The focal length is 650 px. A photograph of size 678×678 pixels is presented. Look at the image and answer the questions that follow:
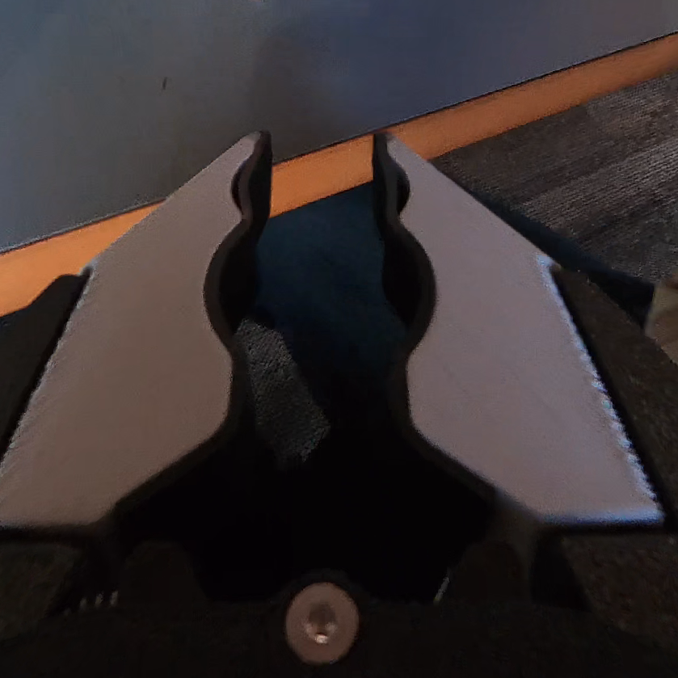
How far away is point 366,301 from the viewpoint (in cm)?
31.3

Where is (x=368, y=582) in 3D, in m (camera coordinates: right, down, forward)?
(0.011, 0.080, 0.253)

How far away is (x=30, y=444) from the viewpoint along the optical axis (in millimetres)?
73

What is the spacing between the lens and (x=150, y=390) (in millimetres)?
78

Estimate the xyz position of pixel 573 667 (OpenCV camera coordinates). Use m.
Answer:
(0.018, 0.023, 0.056)

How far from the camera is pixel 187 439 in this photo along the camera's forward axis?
74mm

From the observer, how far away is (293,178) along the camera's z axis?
0.659 feet

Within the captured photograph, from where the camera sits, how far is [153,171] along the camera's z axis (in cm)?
18.1

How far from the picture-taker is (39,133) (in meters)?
0.179

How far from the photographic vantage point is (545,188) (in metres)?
1.202

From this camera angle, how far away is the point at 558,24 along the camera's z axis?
0.243 meters
